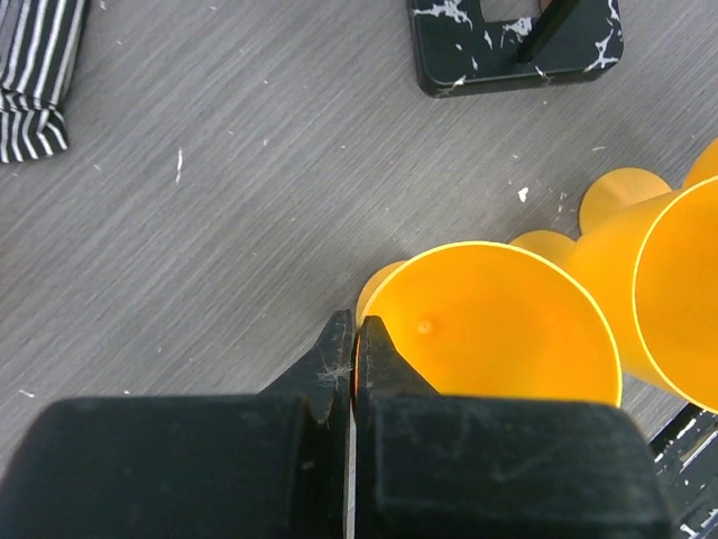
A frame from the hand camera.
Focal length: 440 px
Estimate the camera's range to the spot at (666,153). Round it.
Approx. 0.31 meters
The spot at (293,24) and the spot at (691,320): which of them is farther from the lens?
The spot at (293,24)
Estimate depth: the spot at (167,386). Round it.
Approx. 0.30 meters
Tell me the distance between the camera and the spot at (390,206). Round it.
Approx. 0.31 meters
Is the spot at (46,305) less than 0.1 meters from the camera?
No
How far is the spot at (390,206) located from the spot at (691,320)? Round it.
Approx. 0.18 meters
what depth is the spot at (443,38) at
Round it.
Approx. 0.29 meters
